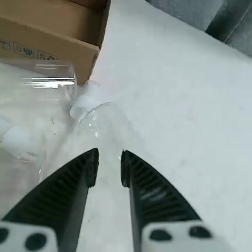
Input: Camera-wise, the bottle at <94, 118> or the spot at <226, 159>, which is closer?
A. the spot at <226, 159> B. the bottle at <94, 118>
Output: B
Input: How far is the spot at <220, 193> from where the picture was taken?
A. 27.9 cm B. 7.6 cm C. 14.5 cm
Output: A
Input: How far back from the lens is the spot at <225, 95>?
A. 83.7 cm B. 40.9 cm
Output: B
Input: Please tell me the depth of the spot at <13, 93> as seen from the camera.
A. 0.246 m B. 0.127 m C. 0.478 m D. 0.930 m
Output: A
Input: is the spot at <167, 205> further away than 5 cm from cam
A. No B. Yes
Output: B
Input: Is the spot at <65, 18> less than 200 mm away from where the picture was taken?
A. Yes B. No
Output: B
